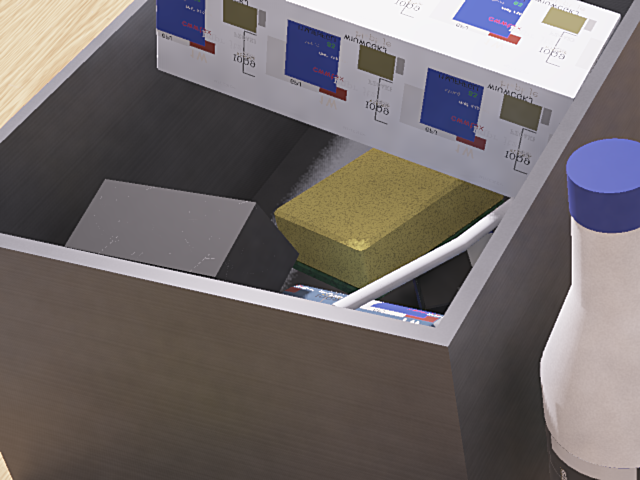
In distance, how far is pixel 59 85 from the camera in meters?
0.699

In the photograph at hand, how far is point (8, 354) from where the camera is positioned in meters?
0.657

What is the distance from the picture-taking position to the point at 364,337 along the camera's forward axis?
20.95 inches

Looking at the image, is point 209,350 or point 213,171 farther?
point 213,171

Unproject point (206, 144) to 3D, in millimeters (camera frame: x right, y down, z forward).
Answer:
(-65, -55, 827)

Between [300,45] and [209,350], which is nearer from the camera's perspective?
[209,350]

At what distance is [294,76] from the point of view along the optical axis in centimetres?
69.1

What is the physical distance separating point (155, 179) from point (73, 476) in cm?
17.3

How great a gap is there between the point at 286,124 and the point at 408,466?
0.378 m

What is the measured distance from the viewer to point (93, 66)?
0.720 meters

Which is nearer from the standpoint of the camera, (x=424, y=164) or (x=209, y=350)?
(x=209, y=350)

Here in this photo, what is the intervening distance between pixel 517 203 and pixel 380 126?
0.132 meters

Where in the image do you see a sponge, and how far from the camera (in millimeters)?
(378, 218), 715 millimeters

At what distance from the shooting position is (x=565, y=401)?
524 millimetres

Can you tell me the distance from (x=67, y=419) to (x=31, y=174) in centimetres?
11.9

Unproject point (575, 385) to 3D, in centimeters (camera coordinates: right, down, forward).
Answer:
(9.2, 5.2, 51.9)

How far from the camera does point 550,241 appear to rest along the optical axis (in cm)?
59.8

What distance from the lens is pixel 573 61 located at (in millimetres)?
644
